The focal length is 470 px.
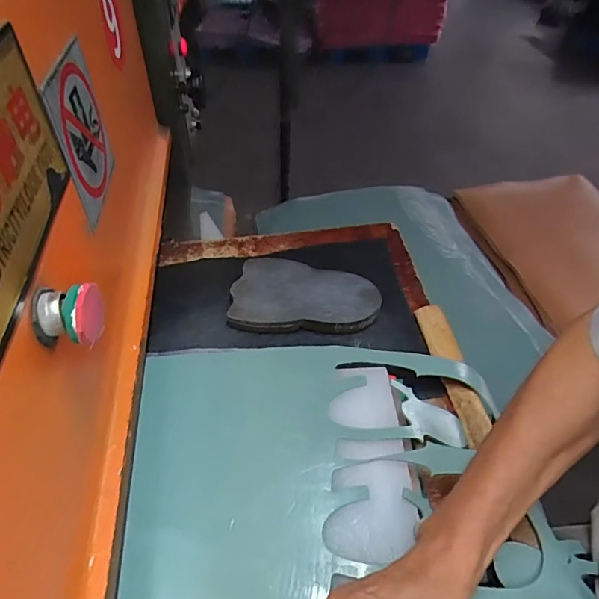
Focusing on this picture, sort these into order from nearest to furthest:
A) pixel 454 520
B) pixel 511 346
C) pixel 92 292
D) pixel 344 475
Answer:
pixel 92 292
pixel 454 520
pixel 344 475
pixel 511 346

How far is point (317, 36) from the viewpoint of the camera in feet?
8.243

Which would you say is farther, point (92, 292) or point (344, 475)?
point (344, 475)

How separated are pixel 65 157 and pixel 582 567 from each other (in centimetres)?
55.9

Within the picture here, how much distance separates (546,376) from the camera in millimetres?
376

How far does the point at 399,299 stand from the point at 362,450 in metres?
0.286

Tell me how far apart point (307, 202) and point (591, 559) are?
1.392 m

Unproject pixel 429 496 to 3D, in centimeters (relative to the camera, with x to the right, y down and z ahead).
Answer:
(13.5, 20.6, 48.8)

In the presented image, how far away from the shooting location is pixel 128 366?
1.507ft

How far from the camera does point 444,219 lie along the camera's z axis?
1.568m

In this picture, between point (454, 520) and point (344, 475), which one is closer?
point (454, 520)

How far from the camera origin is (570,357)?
37.1 centimetres

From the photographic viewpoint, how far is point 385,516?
43.1 centimetres

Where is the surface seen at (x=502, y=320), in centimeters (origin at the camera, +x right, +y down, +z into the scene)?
(55.5, 5.8, 127.7)

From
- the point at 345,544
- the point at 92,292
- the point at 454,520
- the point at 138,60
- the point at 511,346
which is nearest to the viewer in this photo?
the point at 92,292

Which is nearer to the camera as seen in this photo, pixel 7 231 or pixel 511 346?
pixel 7 231

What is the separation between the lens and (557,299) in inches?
72.65

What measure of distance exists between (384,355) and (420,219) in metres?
1.087

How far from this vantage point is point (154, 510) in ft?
1.395

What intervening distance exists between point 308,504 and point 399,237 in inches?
18.60

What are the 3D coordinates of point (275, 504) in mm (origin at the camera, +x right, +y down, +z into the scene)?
(-22, 191, 435)

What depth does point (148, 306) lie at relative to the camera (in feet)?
1.720

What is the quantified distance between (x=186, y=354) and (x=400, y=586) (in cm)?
33.2
